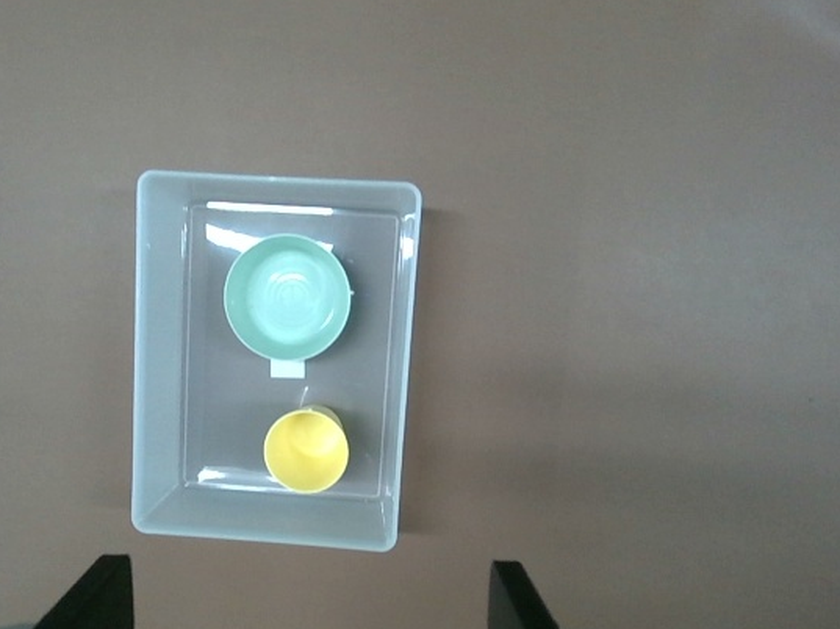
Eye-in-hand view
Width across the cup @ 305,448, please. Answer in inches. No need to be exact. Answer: 3 in.
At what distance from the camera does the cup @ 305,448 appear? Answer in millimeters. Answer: 577 mm.
